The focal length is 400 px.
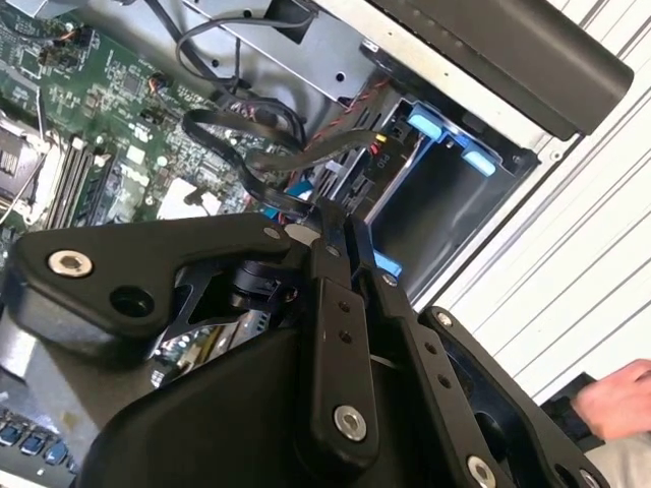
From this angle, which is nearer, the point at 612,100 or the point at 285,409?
the point at 285,409

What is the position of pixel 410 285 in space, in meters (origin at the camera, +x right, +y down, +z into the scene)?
(0.051, 0.025, 0.239)

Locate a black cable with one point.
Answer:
(255,164)

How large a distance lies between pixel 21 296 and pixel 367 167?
163 millimetres

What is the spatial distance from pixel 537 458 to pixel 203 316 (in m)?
0.082

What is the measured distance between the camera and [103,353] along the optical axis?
6.7cm

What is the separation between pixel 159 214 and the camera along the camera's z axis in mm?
363

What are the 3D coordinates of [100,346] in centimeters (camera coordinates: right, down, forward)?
(-3.7, 1.7, 6.6)

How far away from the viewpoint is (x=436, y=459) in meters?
0.071

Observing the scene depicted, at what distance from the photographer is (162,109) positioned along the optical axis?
325 millimetres

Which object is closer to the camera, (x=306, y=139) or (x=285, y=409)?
(x=285, y=409)

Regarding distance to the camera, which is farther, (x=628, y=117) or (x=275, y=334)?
(x=628, y=117)

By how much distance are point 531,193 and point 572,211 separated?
20.9cm

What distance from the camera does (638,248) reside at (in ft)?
1.197

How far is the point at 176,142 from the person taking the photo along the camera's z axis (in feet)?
1.103

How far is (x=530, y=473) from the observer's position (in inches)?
3.29

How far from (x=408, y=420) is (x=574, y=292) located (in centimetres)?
38.2

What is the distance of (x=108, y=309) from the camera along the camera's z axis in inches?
2.61
